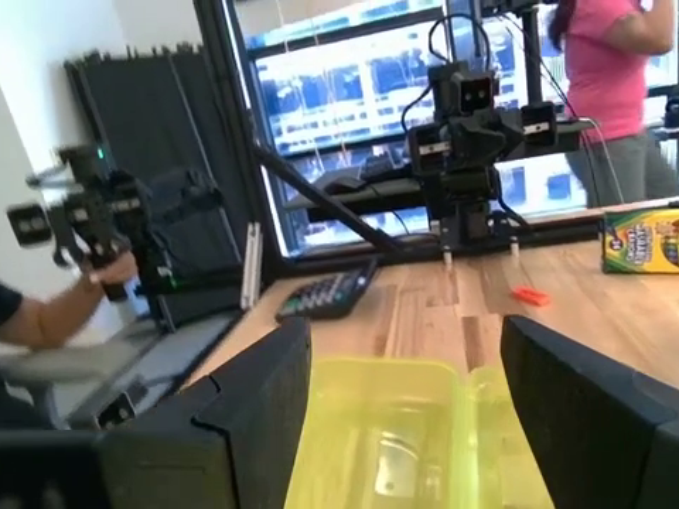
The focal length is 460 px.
need distance the point at x=174, y=317 to the point at x=631, y=255
Answer in meters.
=> About 0.68 meters apart.
need distance the point at x=625, y=113 to the point at x=12, y=37
Answer in meters.
=> About 2.55 meters apart.
need distance the point at x=88, y=74 to the point at x=674, y=77
Answer in meters.
=> About 3.59 meters apart.
Which has the lower depth value, the point at x=174, y=317 or the point at x=485, y=317?
=> Closer: the point at x=485, y=317
Is the distance from the camera to the point at x=12, y=37 greater than the distance to the point at x=625, y=113? Write 1 for yes and 0 for no.
=> 1
